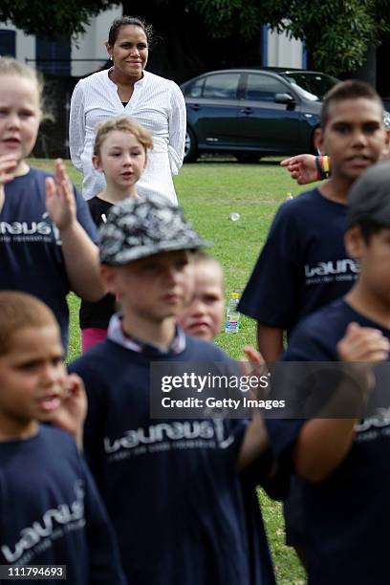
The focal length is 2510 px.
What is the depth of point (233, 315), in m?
17.088
